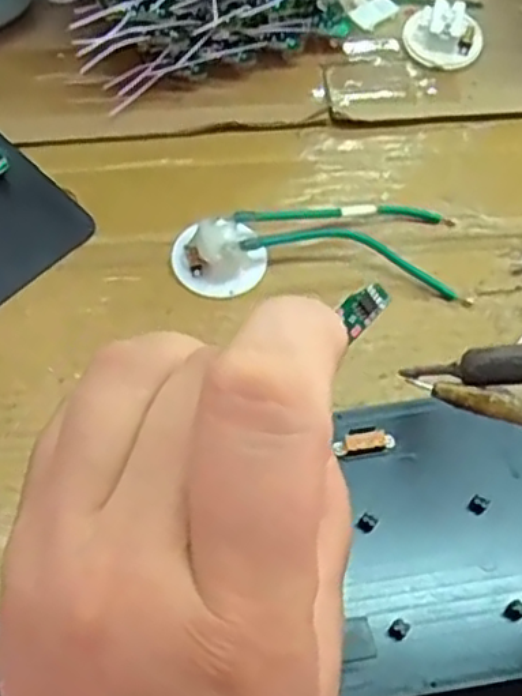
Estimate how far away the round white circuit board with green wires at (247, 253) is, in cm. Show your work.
Endpoints: (176, 280), (447, 284)
Actual size ≈ 12.1 cm
Apparent size = sqrt((447 - 176)^2 + (284 - 280)^2) = 271 px
Focal length ≈ 790 px
Distance from the camera = focal length * actual size / apparent size = 790 * 12.1 / 271 = 35.3 cm
